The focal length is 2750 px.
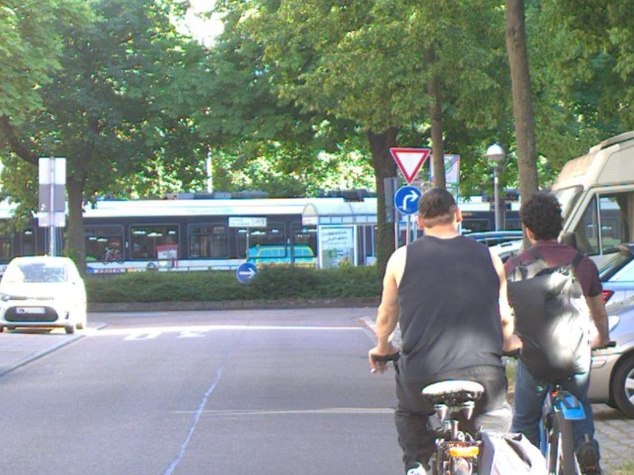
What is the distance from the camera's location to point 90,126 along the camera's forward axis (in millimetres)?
74718

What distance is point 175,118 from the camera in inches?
2922

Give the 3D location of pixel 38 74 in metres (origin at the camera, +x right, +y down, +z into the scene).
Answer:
(-6.71, -3.91, 66.13)

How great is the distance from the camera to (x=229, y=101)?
72744 mm

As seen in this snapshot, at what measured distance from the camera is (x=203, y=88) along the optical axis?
238 ft

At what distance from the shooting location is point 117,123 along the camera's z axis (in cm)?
7609

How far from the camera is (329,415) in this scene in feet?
86.9

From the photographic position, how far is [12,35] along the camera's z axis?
66.2m

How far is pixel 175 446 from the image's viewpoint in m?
21.8

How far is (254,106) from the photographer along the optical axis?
237 feet
